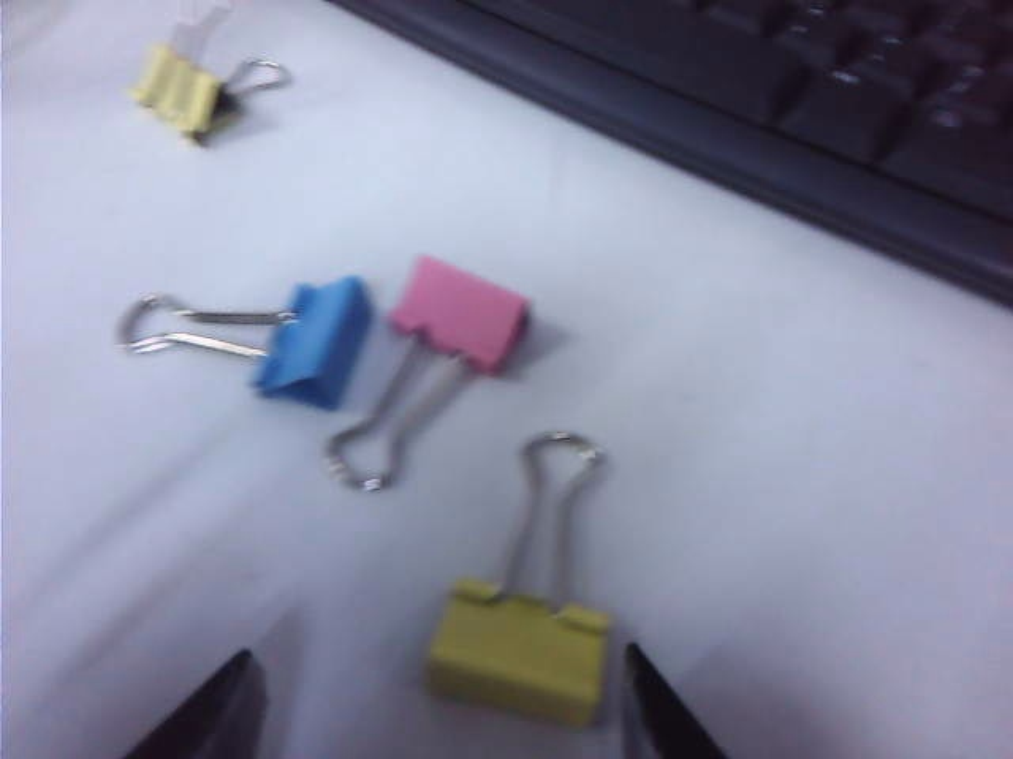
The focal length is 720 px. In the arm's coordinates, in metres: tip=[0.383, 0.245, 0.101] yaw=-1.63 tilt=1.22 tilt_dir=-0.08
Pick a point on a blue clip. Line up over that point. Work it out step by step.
Blue clip: pixel (317, 336)
Spot straight below the gripper: (450, 682)
Gap right in the image ≈ -0.031 m
Gap up in the image ≈ 0.061 m
Image right, in the arm's axes = (cos(yaw), sin(yaw)) = (cos(-1.63), sin(-1.63)) = (-0.059, -0.998)
Image up, in the arm's axes = (-sin(yaw), cos(yaw)) = (0.998, -0.059)
Move = gap right × image right + gap up × image up = -0.031 × (-0.059, -0.998) + 0.061 × (0.998, -0.059) = (0.063, 0.027) m
New position = tip + move = (0.383, 0.245) + (0.063, 0.027) = (0.446, 0.272) m
Distance to move = √(0.063² + 0.027²) = 0.069 m
Lined up already (within 0.02 m)? 0.069 ≥ 0.02, so no
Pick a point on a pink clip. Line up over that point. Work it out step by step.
Pink clip: pixel (462, 313)
Spot straight below the gripper: (450, 682)
Gap right in the image ≈ -0.003 m
Gap up in the image ≈ 0.069 m
Image right, in the arm's axes = (cos(yaw), sin(yaw)) = (cos(-1.63), sin(-1.63)) = (-0.059, -0.998)
Image up, in the arm's axes = (-sin(yaw), cos(yaw)) = (0.998, -0.059)
Move = gap right × image right + gap up × image up = -0.003 × (-0.059, -0.998) + 0.069 × (0.998, -0.059) = (0.069, -0.001) m
New position = tip + move = (0.383, 0.245) + (0.069, -0.001) = (0.452, 0.244) m
Distance to move = √(0.069² + (-0.001)²) = 0.069 m
Lined up already (within 0.02 m)? 0.069 ≥ 0.02, so no
